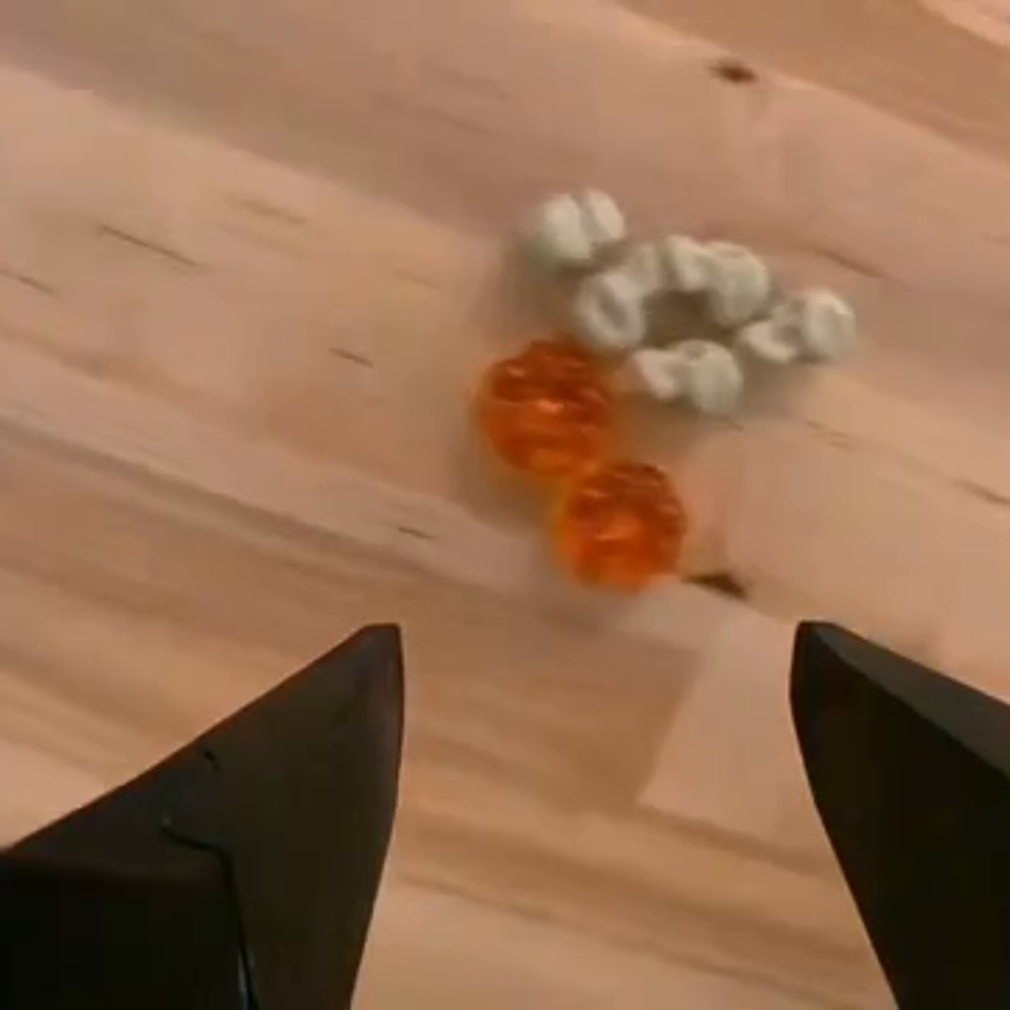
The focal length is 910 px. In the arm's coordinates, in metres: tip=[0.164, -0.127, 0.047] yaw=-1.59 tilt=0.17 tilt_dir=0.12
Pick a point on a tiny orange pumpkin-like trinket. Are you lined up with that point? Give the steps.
Tiny orange pumpkin-like trinket: pixel (615, 517)
Where the gripper would land: (593, 558)
Gap right in the image ~ 0.004 m
Gap up in the image ~ 0.007 m
Image right, in the arm's axes = (cos(yaw), sin(yaw)) = (cos(-1.59), sin(-1.59)) = (-0.019, -1.000)
Image up, in the arm's axes = (-sin(yaw), cos(yaw)) = (1.000, -0.019)
Move = gap right * image right + gap up * image up = 0.004 * (-0.019, -1.000) + 0.007 * (1.000, -0.019) = (0.007, -0.004) m
New position = tip + move = (0.164, -0.127) + (0.007, -0.004) = (0.171, -0.131) m
Distance to move = sqrt(0.007**2 + (-0.004)**2) = 0.008 m
Lined up (within 0.02 m)? 0.008 < 0.02, so yes
